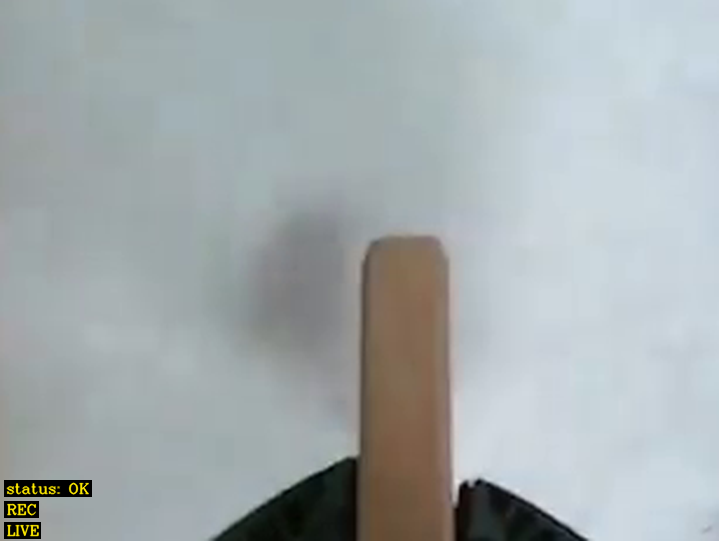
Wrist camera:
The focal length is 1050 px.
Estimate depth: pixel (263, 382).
~13.5 centimetres.
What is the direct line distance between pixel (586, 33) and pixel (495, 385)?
~4.5 centimetres.
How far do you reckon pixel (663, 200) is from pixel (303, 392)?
~5.1 centimetres.
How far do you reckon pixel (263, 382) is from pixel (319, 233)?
~2.3 centimetres.
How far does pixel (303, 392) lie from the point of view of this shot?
~13.5 centimetres.
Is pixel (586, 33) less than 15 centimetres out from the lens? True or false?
True.
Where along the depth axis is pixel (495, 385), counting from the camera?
~13.1 centimetres.
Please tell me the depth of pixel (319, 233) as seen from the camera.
~12.3 centimetres.
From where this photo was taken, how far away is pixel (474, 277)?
~12.4 centimetres.
